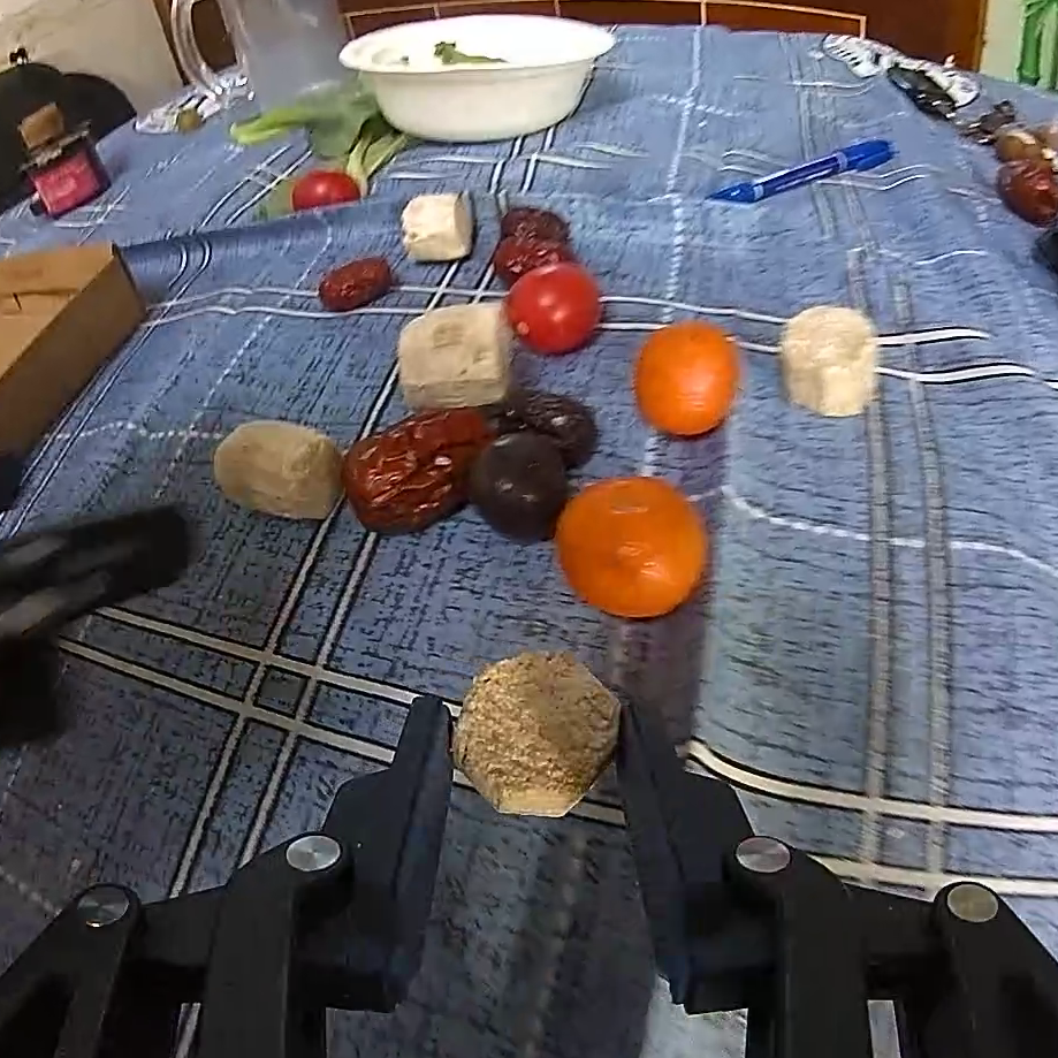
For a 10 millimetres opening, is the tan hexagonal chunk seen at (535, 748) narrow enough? no
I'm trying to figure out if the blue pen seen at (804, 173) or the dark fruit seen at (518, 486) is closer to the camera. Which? The closer one is the dark fruit.
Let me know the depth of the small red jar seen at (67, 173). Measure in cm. The small red jar seen at (67, 173) sits about 40.3 centimetres away.
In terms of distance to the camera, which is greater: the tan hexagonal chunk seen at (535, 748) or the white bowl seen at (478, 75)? It would be the white bowl.
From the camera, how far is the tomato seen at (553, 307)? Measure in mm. Roughly 214 millimetres.
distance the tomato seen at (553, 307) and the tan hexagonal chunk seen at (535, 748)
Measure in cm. Around 14.6 centimetres.
